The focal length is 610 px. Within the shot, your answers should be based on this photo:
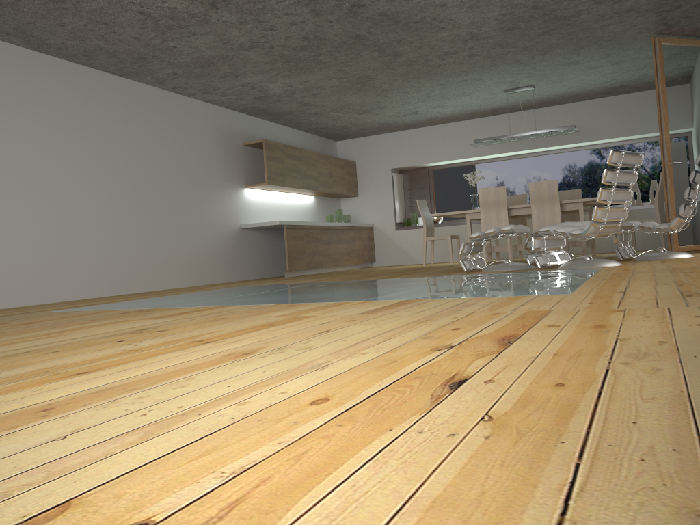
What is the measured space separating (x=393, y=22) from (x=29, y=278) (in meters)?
4.19

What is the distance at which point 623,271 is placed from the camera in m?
4.41

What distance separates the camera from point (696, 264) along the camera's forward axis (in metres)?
4.52

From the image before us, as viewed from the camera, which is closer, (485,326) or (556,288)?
(485,326)

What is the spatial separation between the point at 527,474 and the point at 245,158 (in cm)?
853

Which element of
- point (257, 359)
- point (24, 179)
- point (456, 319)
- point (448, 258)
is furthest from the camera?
point (448, 258)

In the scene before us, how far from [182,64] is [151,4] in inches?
61.6

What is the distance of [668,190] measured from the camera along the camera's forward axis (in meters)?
6.67

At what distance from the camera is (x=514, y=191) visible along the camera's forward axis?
34.9 feet

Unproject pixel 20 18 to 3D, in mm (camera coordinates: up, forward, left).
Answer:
(1908, 5126, 2784)

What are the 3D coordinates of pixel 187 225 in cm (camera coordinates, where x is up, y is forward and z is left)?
(23, 767, 206)

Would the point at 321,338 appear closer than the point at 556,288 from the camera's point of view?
Yes

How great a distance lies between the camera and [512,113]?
33.5 ft

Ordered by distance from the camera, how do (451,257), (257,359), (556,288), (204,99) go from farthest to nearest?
1. (451,257)
2. (204,99)
3. (556,288)
4. (257,359)

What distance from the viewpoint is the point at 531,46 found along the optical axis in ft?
22.3

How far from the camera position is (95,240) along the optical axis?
6.36m

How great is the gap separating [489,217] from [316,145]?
13.2 feet

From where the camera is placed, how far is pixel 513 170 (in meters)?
10.6

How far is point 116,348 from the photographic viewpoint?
2048 millimetres

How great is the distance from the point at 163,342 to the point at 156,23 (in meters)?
4.16

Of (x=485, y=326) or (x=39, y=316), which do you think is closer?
(x=485, y=326)

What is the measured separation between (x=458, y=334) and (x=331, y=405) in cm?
82

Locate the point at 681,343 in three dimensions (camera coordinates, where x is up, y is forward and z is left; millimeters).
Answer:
(-231, 1412, -772)
